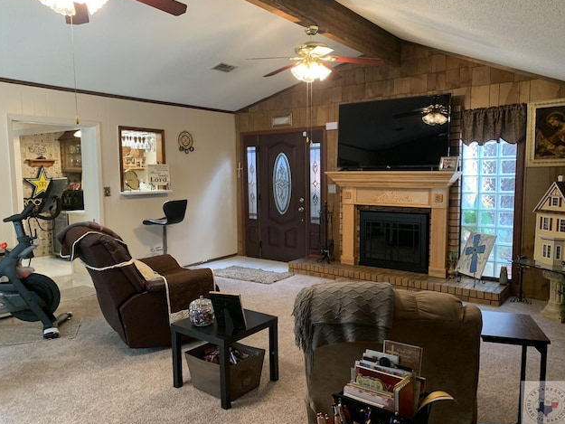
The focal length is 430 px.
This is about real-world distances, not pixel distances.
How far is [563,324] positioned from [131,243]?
4.95m

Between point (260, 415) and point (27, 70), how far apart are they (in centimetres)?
407

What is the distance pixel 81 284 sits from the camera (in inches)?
219

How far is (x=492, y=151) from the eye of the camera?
4967 mm

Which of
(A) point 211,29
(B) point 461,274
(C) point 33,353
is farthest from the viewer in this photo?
(B) point 461,274

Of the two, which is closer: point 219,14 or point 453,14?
point 453,14

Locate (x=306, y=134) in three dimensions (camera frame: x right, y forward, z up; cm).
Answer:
(36, 638, 114)

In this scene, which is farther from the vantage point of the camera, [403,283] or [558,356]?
[403,283]

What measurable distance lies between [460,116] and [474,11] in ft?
8.64

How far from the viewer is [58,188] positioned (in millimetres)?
3973

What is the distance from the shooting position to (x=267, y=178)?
6.91m

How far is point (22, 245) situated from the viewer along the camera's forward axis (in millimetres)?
3850

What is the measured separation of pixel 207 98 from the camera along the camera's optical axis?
249 inches

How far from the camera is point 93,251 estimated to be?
10.8ft

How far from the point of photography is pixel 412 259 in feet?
17.6

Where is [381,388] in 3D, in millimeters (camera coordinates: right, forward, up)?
(386, 1704, -691)

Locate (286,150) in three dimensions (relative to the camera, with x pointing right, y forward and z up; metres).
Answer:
(0.06, 6.65, 0.94)

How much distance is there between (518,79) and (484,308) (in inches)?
98.0

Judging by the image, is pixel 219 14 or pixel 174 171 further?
pixel 174 171

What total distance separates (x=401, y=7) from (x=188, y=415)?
3139 mm

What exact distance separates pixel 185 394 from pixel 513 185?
4.07 metres

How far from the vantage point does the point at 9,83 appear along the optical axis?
453 cm

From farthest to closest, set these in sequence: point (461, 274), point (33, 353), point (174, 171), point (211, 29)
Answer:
point (174, 171)
point (461, 274)
point (211, 29)
point (33, 353)
